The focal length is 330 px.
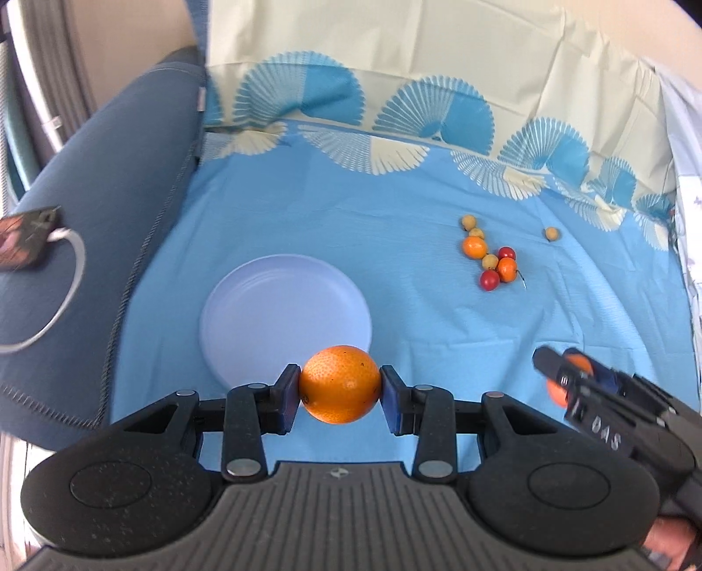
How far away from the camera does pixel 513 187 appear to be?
587mm

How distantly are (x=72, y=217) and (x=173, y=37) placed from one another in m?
0.635

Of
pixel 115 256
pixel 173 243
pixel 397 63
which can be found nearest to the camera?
pixel 115 256

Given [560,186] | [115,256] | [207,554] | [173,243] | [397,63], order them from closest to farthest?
1. [207,554]
2. [115,256]
3. [173,243]
4. [397,63]
5. [560,186]

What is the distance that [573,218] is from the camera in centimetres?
58.0

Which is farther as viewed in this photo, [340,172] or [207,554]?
[340,172]

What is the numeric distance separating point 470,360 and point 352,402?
1.014ft

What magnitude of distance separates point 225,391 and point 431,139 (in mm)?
601

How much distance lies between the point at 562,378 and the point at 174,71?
0.724 meters

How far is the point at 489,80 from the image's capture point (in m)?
0.508

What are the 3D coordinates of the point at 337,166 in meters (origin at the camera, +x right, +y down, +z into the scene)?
(-0.008, -0.226, 0.548)

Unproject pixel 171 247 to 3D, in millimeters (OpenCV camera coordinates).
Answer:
(-232, -64, 400)

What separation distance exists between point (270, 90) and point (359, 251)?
1.168 feet

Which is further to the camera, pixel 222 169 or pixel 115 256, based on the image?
pixel 222 169

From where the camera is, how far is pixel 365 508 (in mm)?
50

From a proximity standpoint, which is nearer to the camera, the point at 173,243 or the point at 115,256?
the point at 115,256

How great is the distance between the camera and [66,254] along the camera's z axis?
0.238m

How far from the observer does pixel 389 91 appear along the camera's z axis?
1.747 ft

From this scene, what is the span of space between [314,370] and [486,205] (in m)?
0.542

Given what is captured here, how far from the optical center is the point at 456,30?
0.435 m

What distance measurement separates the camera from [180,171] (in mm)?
471

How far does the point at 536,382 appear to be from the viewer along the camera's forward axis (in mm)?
375

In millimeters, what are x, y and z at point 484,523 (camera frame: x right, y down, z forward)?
(25, 41, 43)
